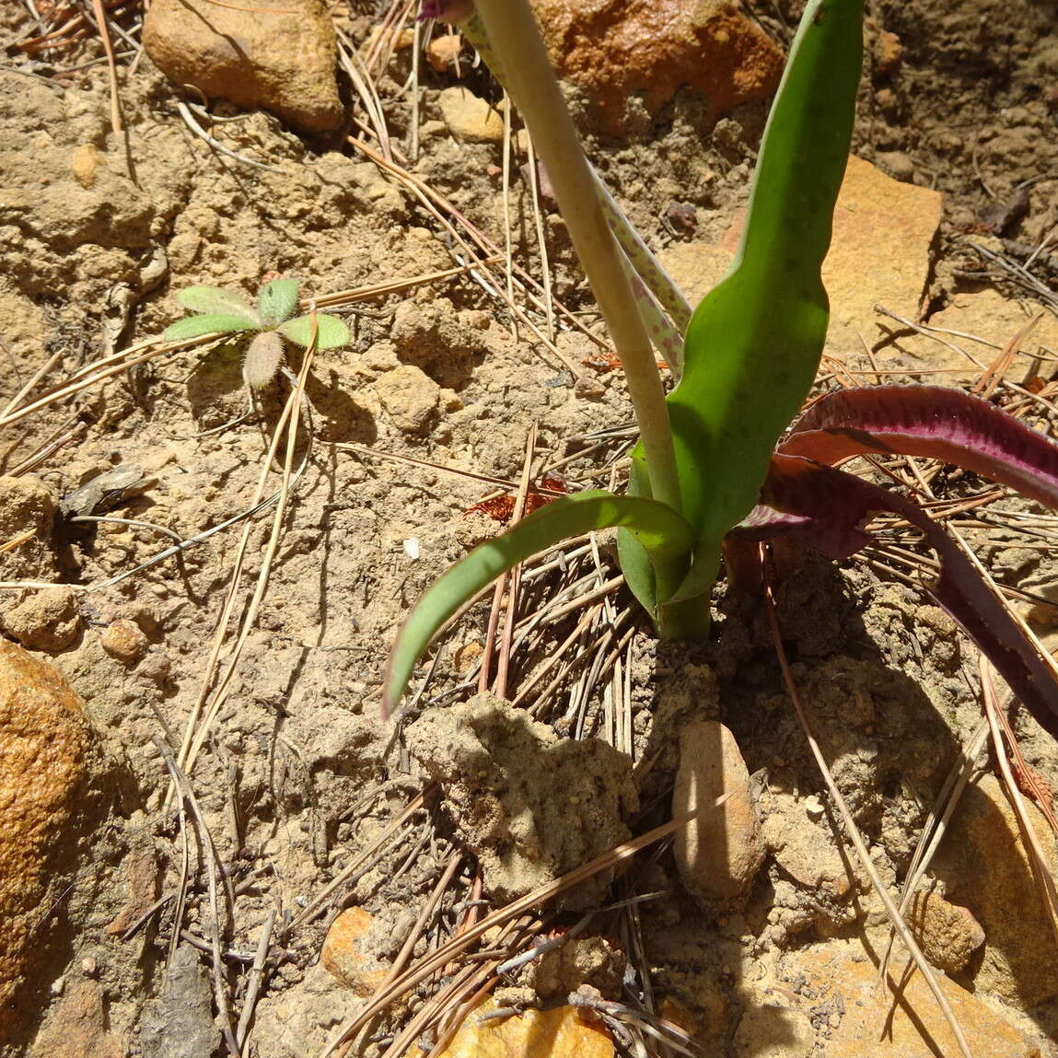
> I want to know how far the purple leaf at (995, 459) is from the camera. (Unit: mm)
203
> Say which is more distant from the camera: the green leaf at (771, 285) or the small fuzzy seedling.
small fuzzy seedling
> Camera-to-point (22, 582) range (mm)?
224
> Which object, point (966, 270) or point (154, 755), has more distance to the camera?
point (966, 270)
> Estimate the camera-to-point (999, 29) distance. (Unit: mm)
352
